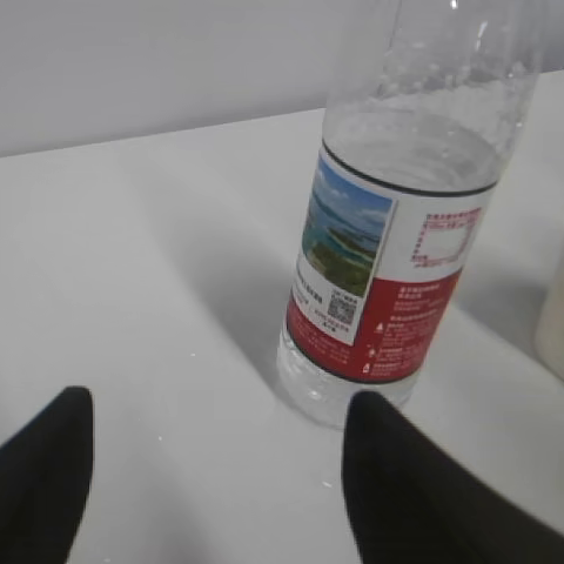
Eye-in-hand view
- How far must the arm move sideways so the gripper is aligned with the bottle at (427, 108)?
(A) right 61 millimetres (B) left 61 millimetres
- A
- Would a 40 millimetres advance of the TCP along its approach vector fall short of the bottle at (427, 108)?
(A) No (B) Yes
- B
- Self-check: in my camera frame, up or down to aim at the bottle at (427, 108)?
(A) up (B) down
- A
